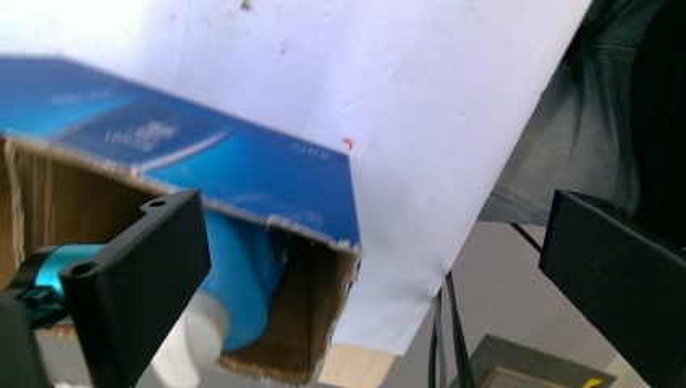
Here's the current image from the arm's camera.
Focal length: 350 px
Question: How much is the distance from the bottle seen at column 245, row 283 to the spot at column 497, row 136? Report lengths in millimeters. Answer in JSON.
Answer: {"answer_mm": 251}

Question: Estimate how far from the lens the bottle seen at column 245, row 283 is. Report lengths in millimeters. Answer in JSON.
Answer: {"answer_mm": 176}

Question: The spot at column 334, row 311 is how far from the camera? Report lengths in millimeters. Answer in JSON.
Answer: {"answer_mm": 179}

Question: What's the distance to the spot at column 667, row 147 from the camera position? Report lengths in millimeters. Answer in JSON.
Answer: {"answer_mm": 352}

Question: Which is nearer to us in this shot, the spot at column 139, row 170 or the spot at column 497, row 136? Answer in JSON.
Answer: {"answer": "spot at column 139, row 170"}

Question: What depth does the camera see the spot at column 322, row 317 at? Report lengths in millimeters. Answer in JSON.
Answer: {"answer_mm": 198}

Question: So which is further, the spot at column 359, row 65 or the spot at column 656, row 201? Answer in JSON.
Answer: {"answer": "spot at column 656, row 201"}

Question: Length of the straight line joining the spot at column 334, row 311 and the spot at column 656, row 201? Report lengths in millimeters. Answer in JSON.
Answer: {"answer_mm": 403}

